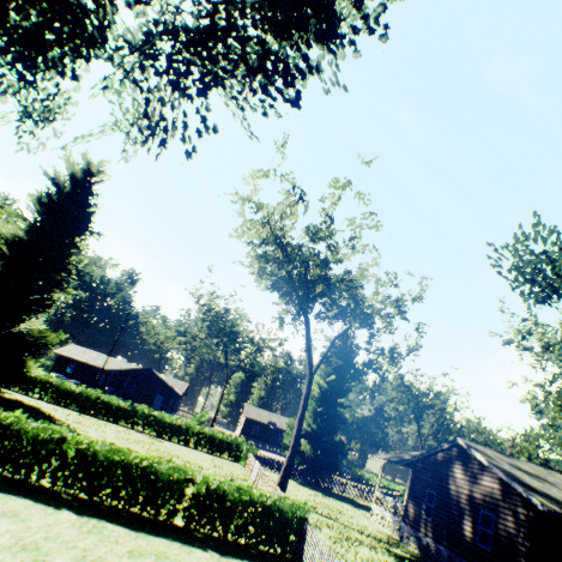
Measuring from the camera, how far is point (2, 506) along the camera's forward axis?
10.2 metres

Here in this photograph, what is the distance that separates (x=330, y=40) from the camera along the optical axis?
22.7 ft

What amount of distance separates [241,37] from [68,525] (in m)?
13.2

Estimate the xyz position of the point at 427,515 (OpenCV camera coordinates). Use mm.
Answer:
(9616, 15446, 23215)

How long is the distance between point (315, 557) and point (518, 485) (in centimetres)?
1006

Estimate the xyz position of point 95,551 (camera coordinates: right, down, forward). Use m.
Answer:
(-4.51, 6.66, 9.11)

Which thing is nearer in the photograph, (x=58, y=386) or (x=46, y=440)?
(x=46, y=440)

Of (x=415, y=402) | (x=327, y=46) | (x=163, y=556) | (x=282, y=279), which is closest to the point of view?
(x=163, y=556)

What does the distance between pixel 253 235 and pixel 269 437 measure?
5071 centimetres

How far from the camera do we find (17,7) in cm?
1120

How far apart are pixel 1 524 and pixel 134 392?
59.4 m

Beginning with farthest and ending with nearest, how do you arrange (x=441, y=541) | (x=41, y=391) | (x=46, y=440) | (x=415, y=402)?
(x=415, y=402) → (x=41, y=391) → (x=441, y=541) → (x=46, y=440)

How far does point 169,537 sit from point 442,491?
16.2 metres

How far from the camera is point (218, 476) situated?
24929 mm

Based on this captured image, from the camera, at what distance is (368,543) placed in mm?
18746

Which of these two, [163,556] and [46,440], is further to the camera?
[46,440]

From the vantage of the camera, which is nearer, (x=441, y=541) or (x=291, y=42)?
(x=291, y=42)

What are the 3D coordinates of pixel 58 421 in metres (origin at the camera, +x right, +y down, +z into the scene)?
(-15.08, 9.73, 26.39)

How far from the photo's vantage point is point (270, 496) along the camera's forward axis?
13.1m

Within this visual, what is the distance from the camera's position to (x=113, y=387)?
208 feet

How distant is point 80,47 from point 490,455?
24989 millimetres

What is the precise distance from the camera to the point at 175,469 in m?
13.4

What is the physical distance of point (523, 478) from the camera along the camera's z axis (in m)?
16.5
